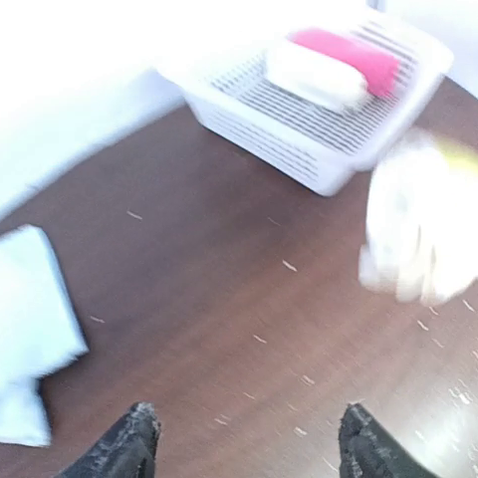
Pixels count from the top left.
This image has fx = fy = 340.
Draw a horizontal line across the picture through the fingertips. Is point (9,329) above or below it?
above
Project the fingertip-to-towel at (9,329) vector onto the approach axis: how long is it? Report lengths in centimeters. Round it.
15
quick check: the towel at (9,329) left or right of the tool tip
left
